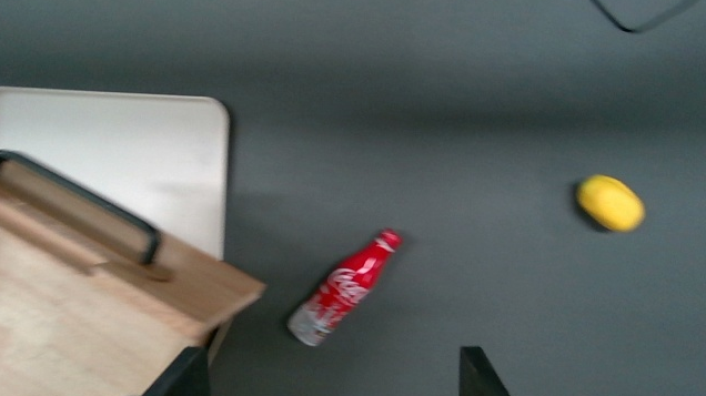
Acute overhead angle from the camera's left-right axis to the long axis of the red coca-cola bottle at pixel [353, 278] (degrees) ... 47 deg
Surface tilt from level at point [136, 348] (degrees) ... 5 deg
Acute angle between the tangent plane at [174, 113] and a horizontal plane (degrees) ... 1 deg
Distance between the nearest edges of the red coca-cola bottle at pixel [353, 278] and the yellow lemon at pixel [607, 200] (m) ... 0.233 meters
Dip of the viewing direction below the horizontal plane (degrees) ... 84 deg
